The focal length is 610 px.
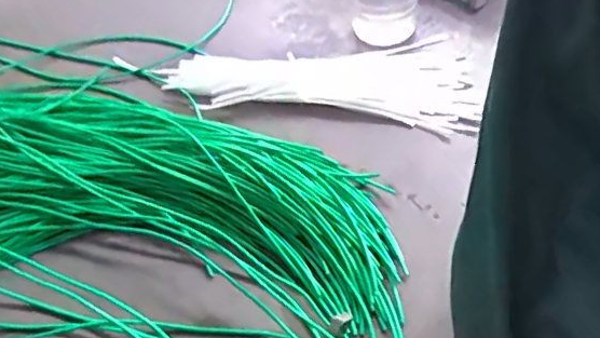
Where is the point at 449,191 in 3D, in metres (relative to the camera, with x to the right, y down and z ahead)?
(0.176, 0.026, 0.697)

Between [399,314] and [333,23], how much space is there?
0.480m

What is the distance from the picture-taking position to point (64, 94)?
0.888m

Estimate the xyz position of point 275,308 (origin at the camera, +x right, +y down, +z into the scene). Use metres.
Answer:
(-0.024, 0.144, 0.625)

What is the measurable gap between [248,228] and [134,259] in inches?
5.58

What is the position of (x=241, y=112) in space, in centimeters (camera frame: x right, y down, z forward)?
(-7.5, -7.3, 82.3)

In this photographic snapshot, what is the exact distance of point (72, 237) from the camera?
0.744m

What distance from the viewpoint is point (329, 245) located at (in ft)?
2.169

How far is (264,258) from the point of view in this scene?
664 millimetres

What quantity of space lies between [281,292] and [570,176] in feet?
1.390

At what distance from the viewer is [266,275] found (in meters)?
0.657

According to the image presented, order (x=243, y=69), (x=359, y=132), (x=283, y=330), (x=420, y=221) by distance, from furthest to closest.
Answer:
(x=243, y=69) → (x=359, y=132) → (x=420, y=221) → (x=283, y=330)

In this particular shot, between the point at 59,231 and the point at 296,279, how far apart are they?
29.1cm

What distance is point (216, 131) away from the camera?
2.514 ft

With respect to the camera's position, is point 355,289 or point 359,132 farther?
point 359,132

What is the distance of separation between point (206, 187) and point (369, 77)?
27.9cm

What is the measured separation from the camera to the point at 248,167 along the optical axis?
27.61 inches

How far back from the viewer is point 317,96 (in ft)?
2.705

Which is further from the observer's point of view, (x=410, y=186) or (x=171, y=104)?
(x=171, y=104)

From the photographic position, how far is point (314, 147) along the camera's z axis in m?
0.766

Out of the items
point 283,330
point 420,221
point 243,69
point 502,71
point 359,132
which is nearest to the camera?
point 502,71

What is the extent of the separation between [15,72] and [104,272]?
37.7 centimetres
